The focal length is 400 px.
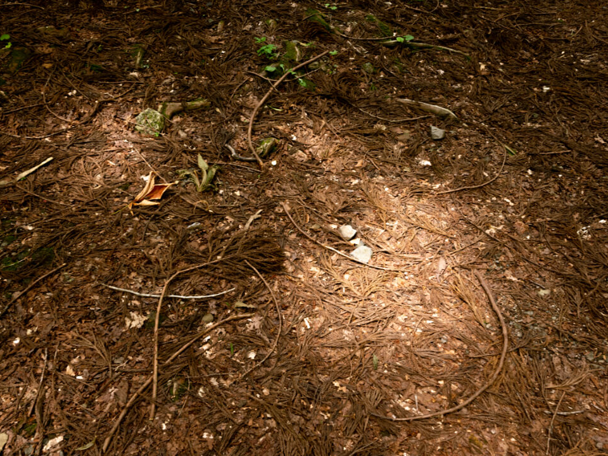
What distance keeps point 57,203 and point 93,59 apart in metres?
1.22

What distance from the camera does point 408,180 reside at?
2478mm

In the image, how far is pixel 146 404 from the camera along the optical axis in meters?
1.66

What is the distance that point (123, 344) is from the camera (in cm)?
181

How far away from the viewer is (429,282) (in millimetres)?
2077

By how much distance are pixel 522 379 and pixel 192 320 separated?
59.6 inches

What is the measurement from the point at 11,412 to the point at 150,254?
2.79 ft

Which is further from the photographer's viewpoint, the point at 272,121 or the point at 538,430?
the point at 272,121

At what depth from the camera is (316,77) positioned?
2883mm

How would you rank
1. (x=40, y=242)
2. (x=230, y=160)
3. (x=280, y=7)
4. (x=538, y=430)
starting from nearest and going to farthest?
(x=538, y=430) → (x=40, y=242) → (x=230, y=160) → (x=280, y=7)

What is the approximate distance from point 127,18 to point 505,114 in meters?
2.89

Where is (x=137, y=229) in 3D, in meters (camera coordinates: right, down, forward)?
(-0.89, 0.01, 2.14)

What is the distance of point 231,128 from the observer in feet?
8.58

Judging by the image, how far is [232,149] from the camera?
2496 mm

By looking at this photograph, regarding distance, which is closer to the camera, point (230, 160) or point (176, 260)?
point (176, 260)

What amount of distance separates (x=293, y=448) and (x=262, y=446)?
123 millimetres

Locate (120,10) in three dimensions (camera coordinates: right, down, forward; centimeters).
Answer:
(-143, -169, 314)

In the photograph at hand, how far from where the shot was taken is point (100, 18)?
3065mm

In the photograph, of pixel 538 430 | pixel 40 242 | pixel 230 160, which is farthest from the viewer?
pixel 230 160

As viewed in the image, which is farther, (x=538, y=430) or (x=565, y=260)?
(x=565, y=260)

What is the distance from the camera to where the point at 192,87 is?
2.76 meters

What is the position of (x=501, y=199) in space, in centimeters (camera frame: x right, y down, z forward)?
(119, -17, 243)

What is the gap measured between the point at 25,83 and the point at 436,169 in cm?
273
